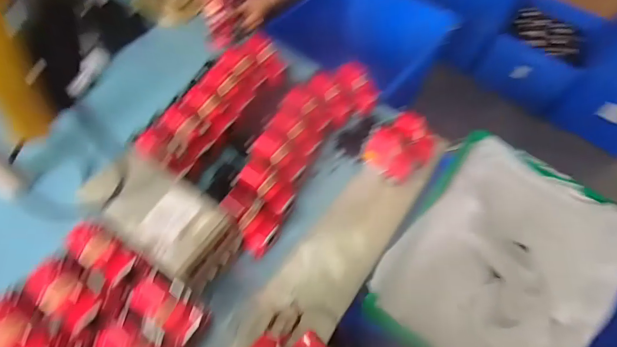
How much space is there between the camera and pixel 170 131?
2.399 feet

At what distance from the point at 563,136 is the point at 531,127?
0.186m

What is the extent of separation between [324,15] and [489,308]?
104.8cm

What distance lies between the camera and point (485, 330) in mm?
614

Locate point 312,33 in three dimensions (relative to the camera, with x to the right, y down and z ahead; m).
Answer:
(0.013, -0.500, 1.183)

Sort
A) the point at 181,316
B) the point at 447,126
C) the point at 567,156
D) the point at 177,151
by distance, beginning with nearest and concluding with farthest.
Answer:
1. the point at 181,316
2. the point at 177,151
3. the point at 567,156
4. the point at 447,126

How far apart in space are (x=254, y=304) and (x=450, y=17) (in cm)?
221.3

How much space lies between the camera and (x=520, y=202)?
79.3 centimetres

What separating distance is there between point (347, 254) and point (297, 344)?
23.8 cm

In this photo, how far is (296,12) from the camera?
1.129 metres

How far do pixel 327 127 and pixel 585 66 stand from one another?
1978 mm

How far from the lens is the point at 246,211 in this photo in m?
0.653

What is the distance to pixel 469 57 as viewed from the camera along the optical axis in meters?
2.216

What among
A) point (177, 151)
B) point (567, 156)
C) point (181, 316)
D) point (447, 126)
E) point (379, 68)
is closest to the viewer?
point (181, 316)

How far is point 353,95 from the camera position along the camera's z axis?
854 mm

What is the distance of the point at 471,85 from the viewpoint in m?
2.291

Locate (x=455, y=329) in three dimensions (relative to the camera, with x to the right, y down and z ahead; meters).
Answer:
(0.274, 0.291, 0.616)

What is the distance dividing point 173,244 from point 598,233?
2.734 ft

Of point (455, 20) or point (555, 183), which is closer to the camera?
point (555, 183)

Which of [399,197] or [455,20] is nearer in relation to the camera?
[399,197]

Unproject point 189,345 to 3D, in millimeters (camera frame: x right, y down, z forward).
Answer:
(-210, 303, 581)

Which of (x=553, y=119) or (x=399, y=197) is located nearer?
(x=399, y=197)

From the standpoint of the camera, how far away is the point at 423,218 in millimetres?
698
